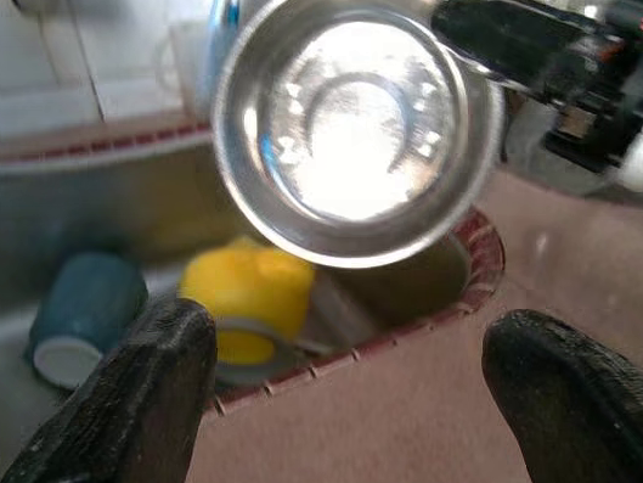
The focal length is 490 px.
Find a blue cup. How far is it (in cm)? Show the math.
Pixel: (97, 295)
Edges: (43, 377), (121, 259)
Span in pixels = sqrt((121 - 43)^2 + (377 - 259)^2) = 141 px
Physical span ≈ 11.2 cm
Depth = focal length * physical span / span in pixels = 490 * 11.2 / 141 = 38.9 cm
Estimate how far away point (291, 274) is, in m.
0.366
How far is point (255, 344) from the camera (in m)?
0.376
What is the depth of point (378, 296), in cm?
41.3
